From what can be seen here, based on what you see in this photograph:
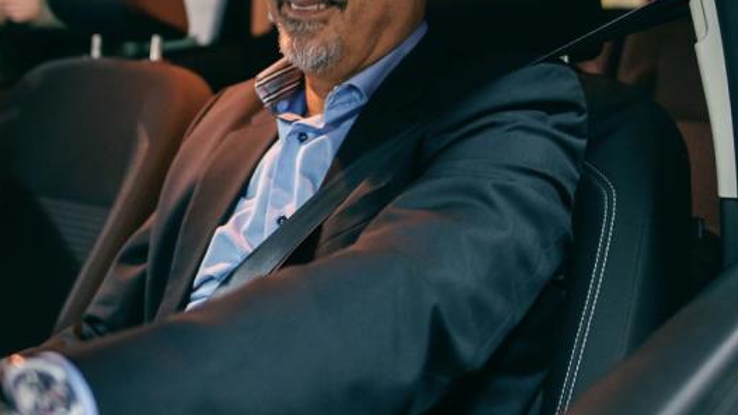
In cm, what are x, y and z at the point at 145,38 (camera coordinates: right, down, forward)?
(-60, -45, 290)

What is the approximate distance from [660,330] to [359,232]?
18.9 inches

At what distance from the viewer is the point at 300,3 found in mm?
1807

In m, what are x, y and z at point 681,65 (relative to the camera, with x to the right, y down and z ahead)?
(0.63, -0.29, 2.27)

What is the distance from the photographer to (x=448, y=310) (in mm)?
1206

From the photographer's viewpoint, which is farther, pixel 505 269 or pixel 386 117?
pixel 386 117

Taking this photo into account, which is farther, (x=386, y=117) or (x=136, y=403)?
(x=386, y=117)

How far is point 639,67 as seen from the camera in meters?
2.51

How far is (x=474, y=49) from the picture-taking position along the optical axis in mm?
1721

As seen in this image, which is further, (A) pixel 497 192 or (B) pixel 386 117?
(B) pixel 386 117

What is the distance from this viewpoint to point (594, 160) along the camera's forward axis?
5.31 feet

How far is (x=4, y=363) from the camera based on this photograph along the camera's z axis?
82 centimetres

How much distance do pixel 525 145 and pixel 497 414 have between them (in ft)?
1.14

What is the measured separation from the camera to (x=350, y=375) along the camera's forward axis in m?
1.06

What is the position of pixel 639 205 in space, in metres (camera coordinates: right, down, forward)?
(0.37, 0.00, 1.54)

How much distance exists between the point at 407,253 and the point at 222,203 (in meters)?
0.67

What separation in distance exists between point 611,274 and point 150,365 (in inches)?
30.5

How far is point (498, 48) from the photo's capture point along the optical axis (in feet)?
5.59

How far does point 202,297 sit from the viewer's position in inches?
66.4

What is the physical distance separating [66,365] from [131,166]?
175 centimetres

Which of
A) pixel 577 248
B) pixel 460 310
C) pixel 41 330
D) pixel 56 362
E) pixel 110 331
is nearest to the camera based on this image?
pixel 56 362

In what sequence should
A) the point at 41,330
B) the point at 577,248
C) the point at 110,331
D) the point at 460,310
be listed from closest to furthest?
the point at 460,310 → the point at 577,248 → the point at 110,331 → the point at 41,330

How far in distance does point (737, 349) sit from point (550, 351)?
1.42 feet
